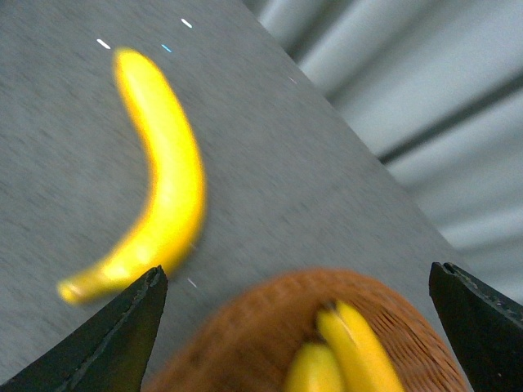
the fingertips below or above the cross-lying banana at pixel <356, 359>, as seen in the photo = above
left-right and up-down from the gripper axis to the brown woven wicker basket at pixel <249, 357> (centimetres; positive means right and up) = (-1.7, -14.4)
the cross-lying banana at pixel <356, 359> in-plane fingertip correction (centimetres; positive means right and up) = (+6.2, -15.1)
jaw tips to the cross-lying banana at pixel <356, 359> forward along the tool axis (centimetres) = 7.1
